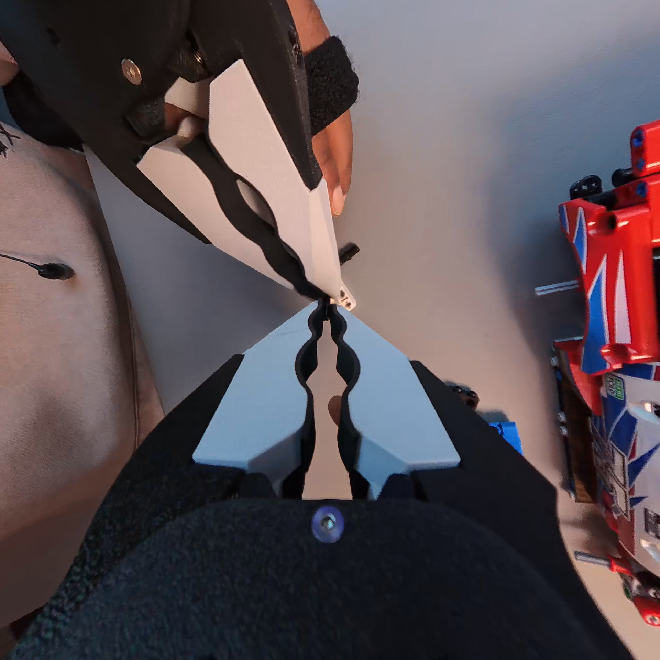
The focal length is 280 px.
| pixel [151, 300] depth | 23.8 centimetres |
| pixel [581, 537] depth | 16.5 centimetres |
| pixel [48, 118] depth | 20.5 centimetres |
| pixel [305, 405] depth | 7.7 centimetres |
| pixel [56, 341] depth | 20.8 centimetres |
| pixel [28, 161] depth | 20.7 centimetres |
